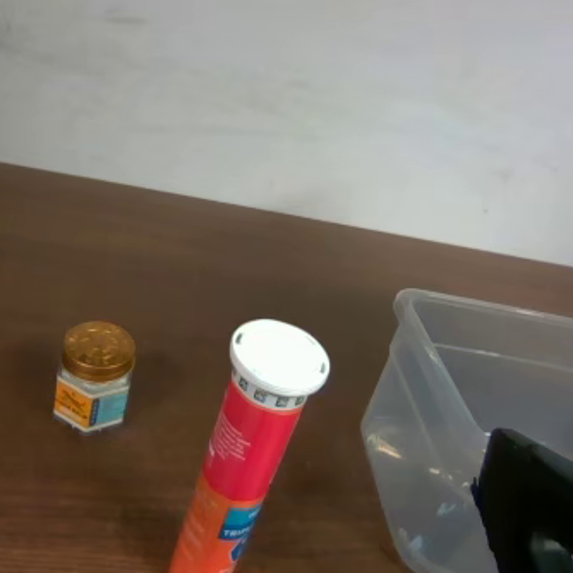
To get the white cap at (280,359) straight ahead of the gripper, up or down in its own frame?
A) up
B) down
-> B)
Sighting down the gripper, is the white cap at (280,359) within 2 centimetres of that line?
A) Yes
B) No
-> B)
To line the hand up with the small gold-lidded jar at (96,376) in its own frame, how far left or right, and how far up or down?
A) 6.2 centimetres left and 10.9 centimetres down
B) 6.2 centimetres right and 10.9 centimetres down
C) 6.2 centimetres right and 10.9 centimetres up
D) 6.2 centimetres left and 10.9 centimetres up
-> A)
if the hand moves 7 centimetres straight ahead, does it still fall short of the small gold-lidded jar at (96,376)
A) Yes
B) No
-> A)
